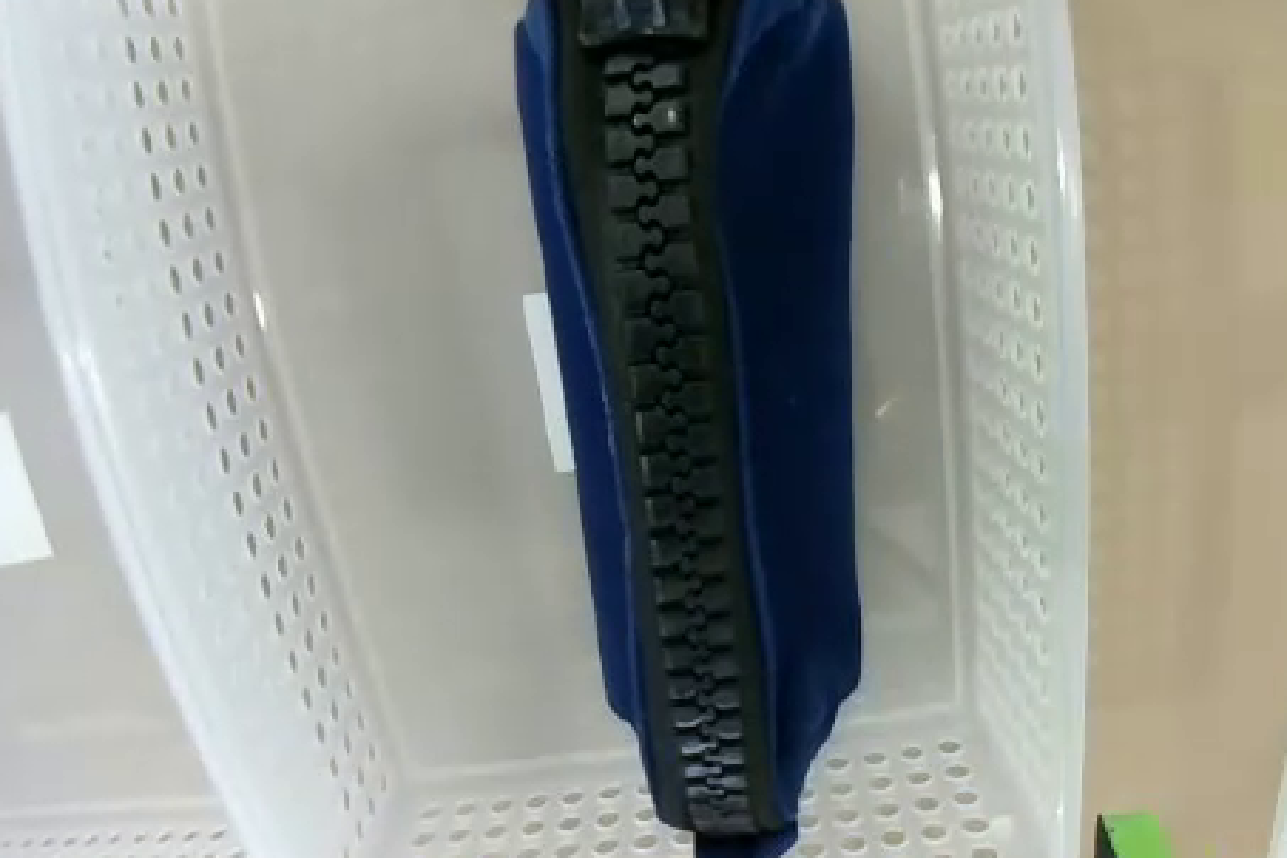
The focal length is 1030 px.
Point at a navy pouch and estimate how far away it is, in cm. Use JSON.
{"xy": [686, 61], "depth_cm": 16.0}
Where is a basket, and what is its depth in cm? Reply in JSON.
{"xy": [257, 69], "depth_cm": 22.9}
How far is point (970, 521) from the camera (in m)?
0.29
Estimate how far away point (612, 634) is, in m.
0.29
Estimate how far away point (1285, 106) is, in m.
0.24
